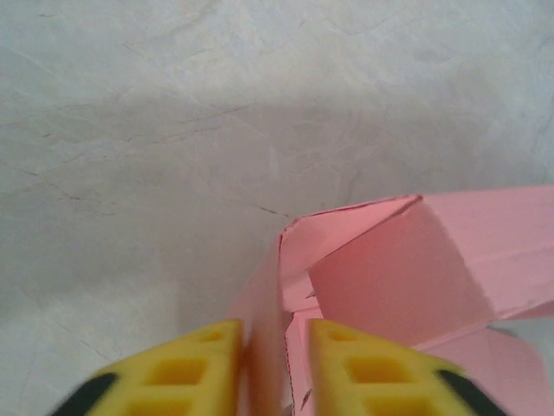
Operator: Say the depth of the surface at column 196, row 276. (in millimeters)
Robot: roughly 161 millimeters
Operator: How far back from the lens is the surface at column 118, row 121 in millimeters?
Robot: roughly 159 millimeters
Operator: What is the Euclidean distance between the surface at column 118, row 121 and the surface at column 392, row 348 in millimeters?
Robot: roughly 149 millimeters
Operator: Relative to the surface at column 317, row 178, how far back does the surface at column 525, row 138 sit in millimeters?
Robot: roughly 103 millimeters
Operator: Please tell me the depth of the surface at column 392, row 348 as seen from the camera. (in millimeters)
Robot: roughly 72 millimeters
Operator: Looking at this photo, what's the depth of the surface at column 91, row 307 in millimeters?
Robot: roughly 140 millimeters
